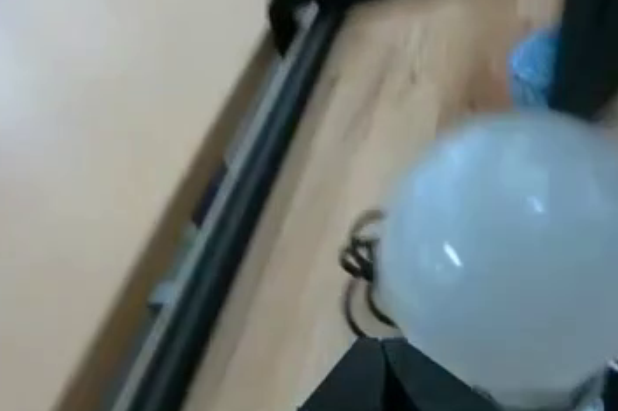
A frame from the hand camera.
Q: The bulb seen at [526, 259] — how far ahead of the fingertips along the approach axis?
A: Estimated 13 mm.
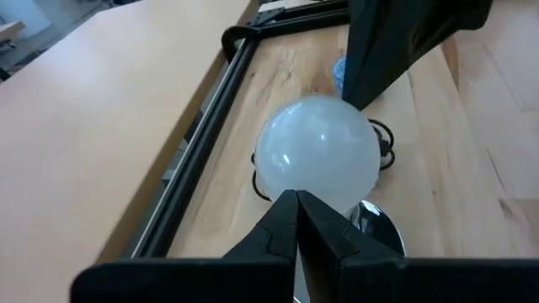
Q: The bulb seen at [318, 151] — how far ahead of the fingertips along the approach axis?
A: Estimated 18 mm.
